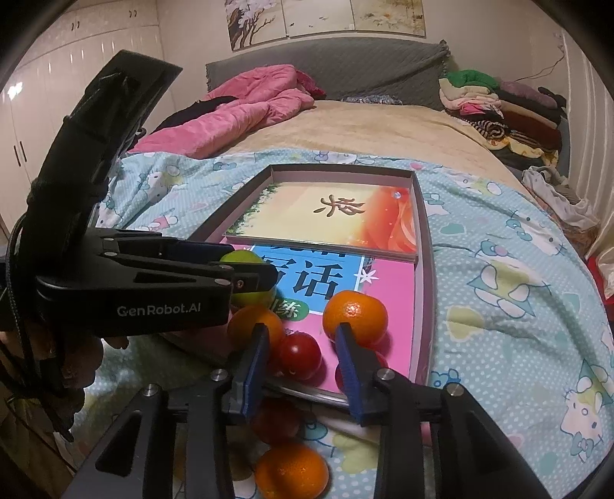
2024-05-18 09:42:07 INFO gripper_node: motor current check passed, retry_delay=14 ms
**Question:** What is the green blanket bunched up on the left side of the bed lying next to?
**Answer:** The blanket bunched up on the left is pink, not green, and it lies next to some black fabric.

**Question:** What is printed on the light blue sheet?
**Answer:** It has white cartoon animals and small dots printed on it.

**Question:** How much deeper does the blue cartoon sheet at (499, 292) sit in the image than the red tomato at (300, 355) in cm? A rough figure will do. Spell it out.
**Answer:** Three centimetres

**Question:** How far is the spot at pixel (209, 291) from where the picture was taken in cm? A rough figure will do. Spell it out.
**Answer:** Nine centimetres

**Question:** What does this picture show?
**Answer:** A hand-held gripper is reaching toward a box of round fruit on a bed, with a pink blanket and a pile of folded clothes further back.

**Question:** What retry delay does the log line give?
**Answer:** The retry delay is 14 ms.

